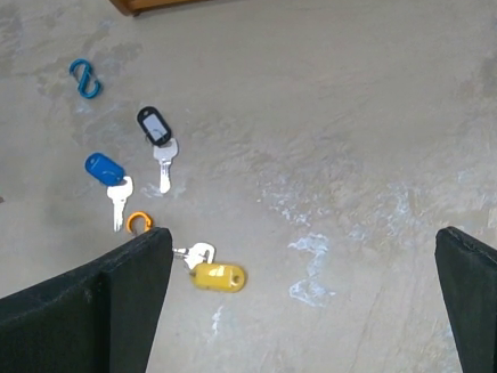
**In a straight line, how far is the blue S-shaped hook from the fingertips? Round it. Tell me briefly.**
Around 41 cm to the blue S-shaped hook.

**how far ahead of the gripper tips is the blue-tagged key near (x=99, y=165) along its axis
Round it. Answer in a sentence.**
It's 21 cm.

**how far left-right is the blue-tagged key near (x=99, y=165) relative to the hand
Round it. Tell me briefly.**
Looks like 20 cm to the left.

